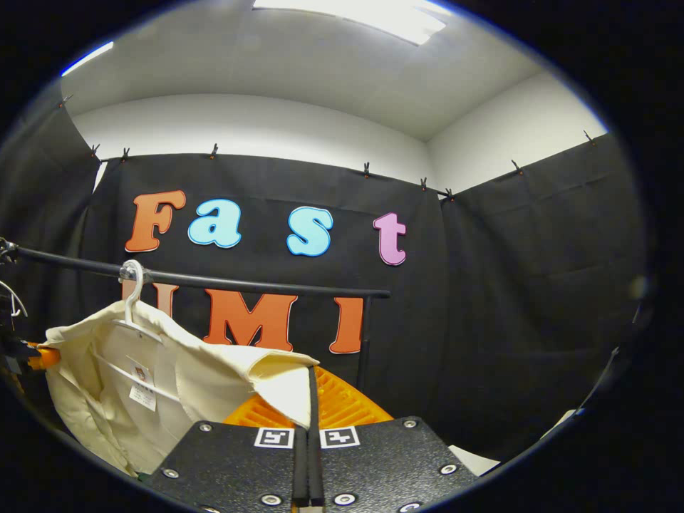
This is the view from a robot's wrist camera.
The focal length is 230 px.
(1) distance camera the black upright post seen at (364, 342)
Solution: Depth: 15.9 in.
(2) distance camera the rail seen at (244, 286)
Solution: Depth: 12.0 in.
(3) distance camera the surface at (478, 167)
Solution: Depth: 69.2 in.
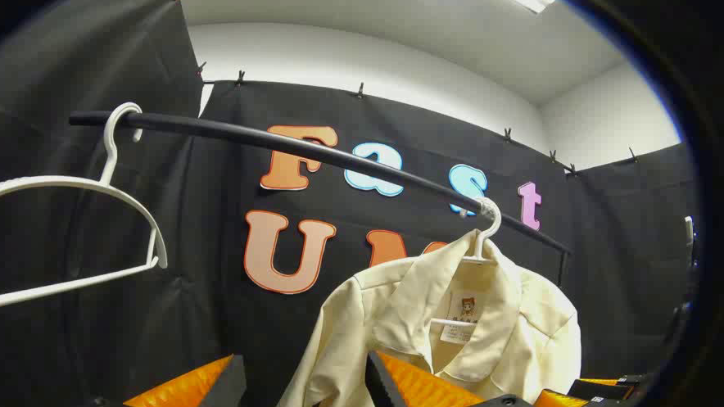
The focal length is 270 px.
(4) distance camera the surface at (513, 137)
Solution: Depth: 52.2 in.
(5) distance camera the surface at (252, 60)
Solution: Depth: 47.1 in.
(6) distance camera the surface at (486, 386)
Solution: Depth: 9.4 in.
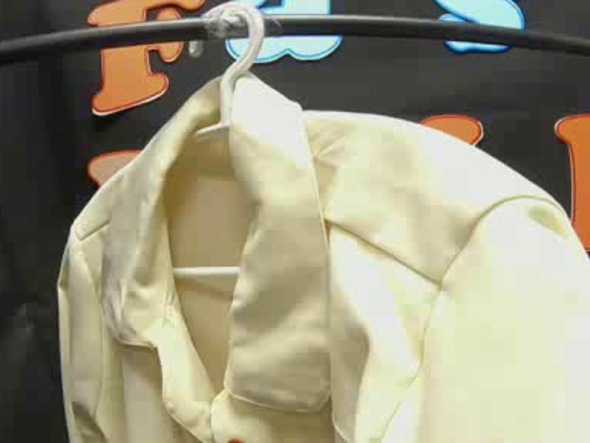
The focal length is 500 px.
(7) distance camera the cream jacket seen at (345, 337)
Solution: Depth: 9.1 in.
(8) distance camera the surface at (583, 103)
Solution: Depth: 32.8 in.
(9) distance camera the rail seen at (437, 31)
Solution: Depth: 13.2 in.
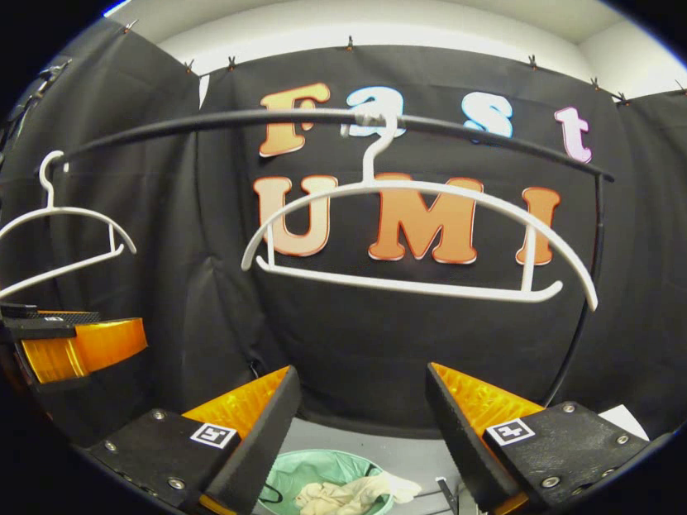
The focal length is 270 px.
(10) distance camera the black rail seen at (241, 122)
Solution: Depth: 8.8 in.
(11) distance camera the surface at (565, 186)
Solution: Depth: 26.3 in.
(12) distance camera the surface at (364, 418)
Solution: Depth: 40.0 in.
